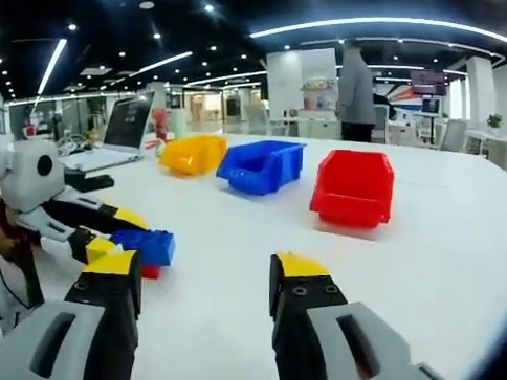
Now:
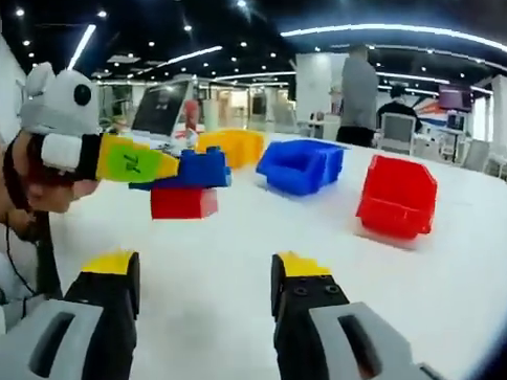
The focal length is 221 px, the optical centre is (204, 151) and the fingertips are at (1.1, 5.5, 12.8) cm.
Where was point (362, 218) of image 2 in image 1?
[320, 213]
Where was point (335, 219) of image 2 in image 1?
[295, 216]
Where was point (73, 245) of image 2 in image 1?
[54, 262]
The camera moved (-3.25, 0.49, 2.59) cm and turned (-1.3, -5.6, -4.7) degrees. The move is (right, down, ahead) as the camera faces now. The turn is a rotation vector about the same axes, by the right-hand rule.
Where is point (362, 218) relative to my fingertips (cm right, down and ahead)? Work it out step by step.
In image 1: (320, 213)
Lens distortion: too large to triangulate
Depth ≈ 23.0 cm
Right of the camera ≈ 21.2 cm
Down from the camera ≈ 8.9 cm
From the fingertips = (right, down, depth) - fingertips = (21.2, 8.9, 23.0) - (1.1, 5.5, 12.8) = (20.1, 3.4, 10.2) cm
Between the fingers? no
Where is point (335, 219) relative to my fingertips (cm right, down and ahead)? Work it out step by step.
In image 1: (295, 216)
Lens distortion: too large to triangulate
Depth ≈ 26.7 cm
Right of the camera ≈ 18.9 cm
Down from the camera ≈ 9.7 cm
From the fingertips = (right, down, depth) - fingertips = (18.9, 9.7, 26.7) - (1.1, 5.5, 12.8) = (17.8, 4.2, 13.9) cm
Between the fingers? no
